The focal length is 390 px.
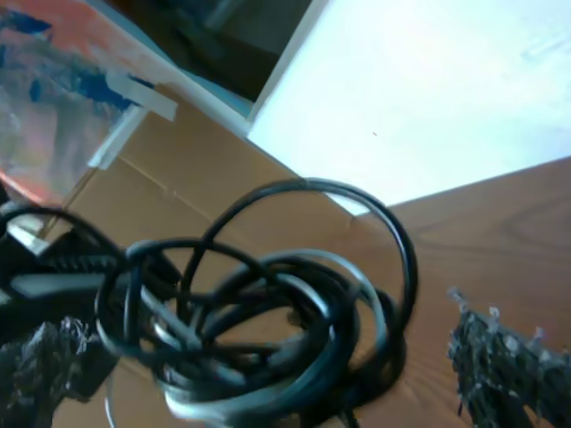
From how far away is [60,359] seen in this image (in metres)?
0.089

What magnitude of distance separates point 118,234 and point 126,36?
501mm

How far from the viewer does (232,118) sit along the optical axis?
974mm

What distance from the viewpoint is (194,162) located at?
3.082ft

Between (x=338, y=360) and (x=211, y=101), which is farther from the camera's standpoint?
(x=211, y=101)

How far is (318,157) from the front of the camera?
2.883 ft

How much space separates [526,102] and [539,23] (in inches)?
4.20

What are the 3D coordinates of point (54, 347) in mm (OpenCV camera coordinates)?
(-55, 32, 86)

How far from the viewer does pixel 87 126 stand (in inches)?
34.42

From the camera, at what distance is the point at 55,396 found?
86 millimetres

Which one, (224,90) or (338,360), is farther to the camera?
(224,90)

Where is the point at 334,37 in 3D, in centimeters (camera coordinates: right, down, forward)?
(6.8, -25.0, 55.1)

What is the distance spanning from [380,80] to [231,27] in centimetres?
34.7

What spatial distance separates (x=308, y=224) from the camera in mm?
1006

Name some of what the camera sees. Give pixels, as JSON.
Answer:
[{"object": "cables", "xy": [252, 314]}]

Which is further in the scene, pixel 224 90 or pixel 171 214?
pixel 224 90

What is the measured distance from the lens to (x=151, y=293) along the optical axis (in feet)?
0.489

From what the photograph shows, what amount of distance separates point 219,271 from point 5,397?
0.870m
